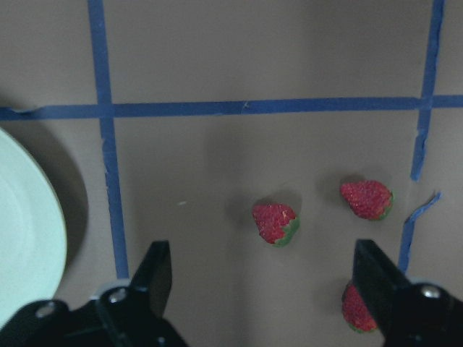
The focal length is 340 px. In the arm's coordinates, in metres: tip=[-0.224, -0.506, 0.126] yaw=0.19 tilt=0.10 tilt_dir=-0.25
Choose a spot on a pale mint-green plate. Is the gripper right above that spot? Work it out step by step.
Pale mint-green plate: at (32, 229)
Spot straight below the gripper: (242, 188)
Offset right in the image ≈ -0.155 m
Offset up in the image ≈ -0.021 m
Image right, in the arm's axes = (cos(yaw), sin(yaw)) = (cos(0.19), sin(0.19)) = (0.982, 0.189)
Image up, in the arm's axes = (-sin(yaw), cos(yaw)) = (-0.189, 0.982)
Move = offset right × image right + offset up × image up = -0.155 × (0.982, 0.189) + (-0.021) × (-0.189, 0.982) = (-0.148, -0.050) m
Goal = tip + move = (-0.224, -0.506) + (-0.148, -0.050) = (-0.372, -0.556) m
Distance to move = √((-0.148)² + (-0.050)²) = 0.156 m
Lined up (within 0.02 m)? 0.156 ≥ 0.02, so no
